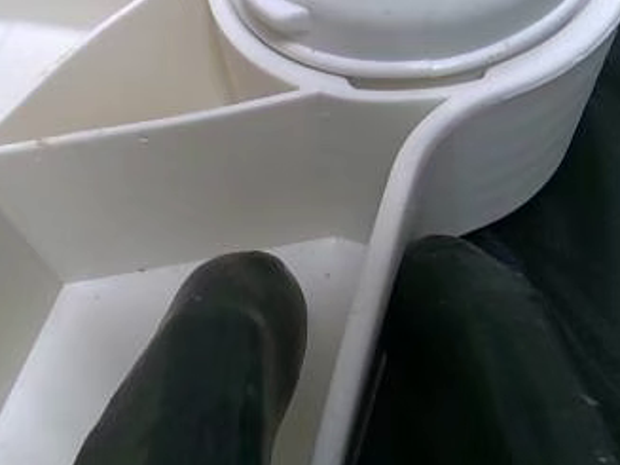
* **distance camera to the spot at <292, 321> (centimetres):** 8.1
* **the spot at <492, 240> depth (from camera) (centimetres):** 12.1
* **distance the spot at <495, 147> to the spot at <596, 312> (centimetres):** 3.0
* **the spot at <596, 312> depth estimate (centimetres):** 11.0
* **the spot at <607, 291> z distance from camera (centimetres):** 11.2
